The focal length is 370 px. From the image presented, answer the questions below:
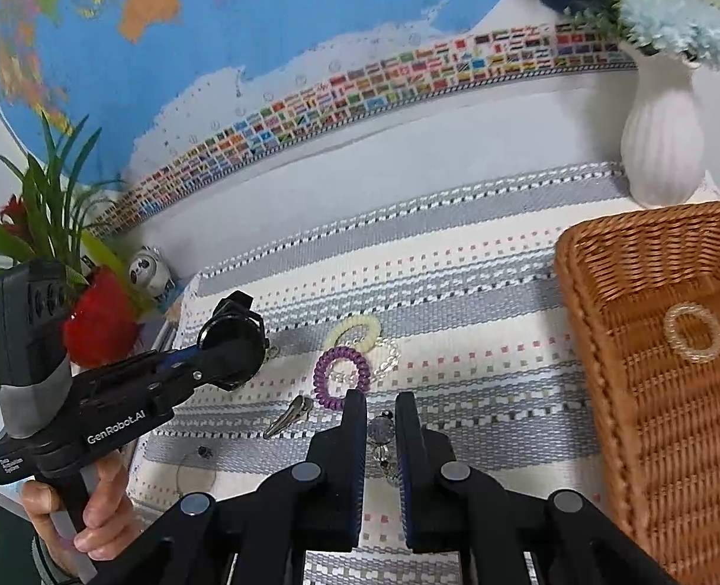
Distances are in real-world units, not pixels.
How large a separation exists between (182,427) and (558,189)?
0.491 meters

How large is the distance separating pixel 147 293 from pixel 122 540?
475 millimetres

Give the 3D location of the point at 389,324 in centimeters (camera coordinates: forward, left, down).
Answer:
(33.1, -2.7, 2.9)

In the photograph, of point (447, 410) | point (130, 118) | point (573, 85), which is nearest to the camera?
point (447, 410)

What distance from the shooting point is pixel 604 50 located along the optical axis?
0.247 m

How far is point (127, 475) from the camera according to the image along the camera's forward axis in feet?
0.588

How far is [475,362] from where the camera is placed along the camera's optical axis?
266 millimetres

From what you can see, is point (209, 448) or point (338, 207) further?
point (338, 207)

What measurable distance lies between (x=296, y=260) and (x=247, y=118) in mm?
186

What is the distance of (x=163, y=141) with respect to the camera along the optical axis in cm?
40.6

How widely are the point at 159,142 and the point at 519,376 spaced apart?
0.497 meters

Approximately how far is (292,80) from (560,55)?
281 millimetres

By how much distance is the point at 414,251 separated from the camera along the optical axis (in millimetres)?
375

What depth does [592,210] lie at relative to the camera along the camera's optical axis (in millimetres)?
310

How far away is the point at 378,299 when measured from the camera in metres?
0.357

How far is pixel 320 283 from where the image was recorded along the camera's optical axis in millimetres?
410

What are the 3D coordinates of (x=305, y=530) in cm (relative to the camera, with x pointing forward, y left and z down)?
(6.4, 1.2, 5.0)

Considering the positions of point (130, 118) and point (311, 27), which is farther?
point (130, 118)

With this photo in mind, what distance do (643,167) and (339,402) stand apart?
0.349 meters

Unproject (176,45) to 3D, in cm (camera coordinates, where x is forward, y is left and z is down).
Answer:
(30.7, 21.4, -28.3)

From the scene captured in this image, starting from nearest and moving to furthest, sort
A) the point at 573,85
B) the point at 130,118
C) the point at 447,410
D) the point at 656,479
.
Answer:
the point at 656,479
the point at 447,410
the point at 573,85
the point at 130,118

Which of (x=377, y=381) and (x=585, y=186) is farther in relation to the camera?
(x=585, y=186)

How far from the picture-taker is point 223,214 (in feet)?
1.609
